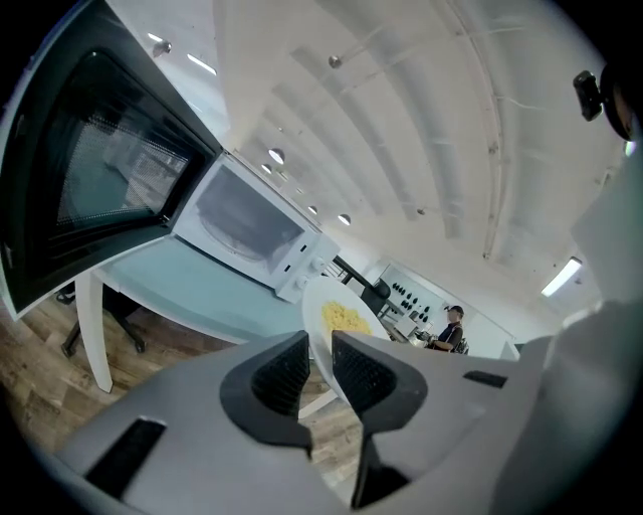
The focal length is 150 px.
### Point to the food.
<346, 318>

